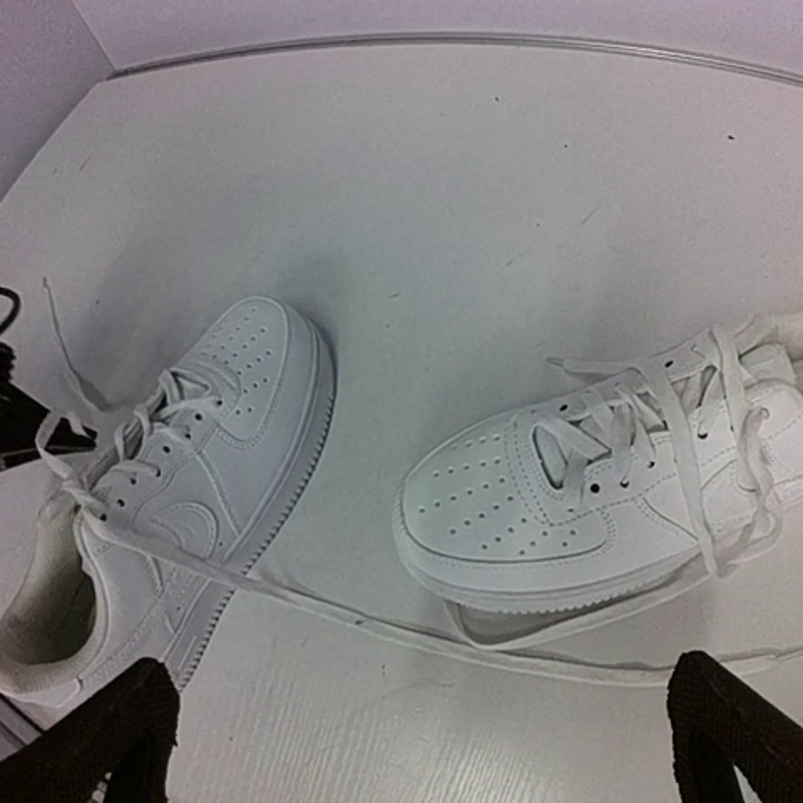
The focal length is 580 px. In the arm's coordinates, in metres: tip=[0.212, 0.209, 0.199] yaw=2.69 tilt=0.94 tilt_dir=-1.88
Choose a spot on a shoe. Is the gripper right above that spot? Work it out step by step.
Shoe: pixel (151, 531)
Going straight down, the gripper lands at: (505, 675)
Offset right in the picture: about -0.161 m
Offset up in the picture: about 0.064 m
Picture right, in the arm's axes = (cos(yaw), sin(yaw)) = (cos(2.69), sin(2.69)) = (-0.900, 0.436)
Picture up, in the arm's axes = (-sin(yaw), cos(yaw)) = (-0.436, -0.900)
Move = offset right * picture right + offset up * picture up = -0.161 * (-0.900, 0.436) + 0.064 * (-0.436, -0.900) = (0.117, -0.128) m
New position = tip + move = (0.212, 0.209) + (0.117, -0.128) = (0.329, 0.081) m
Distance to move = sqrt(0.117^2 + (-0.128)^2) = 0.173 m
Lined up (within 0.02 m)? 0.173 >= 0.02, so no
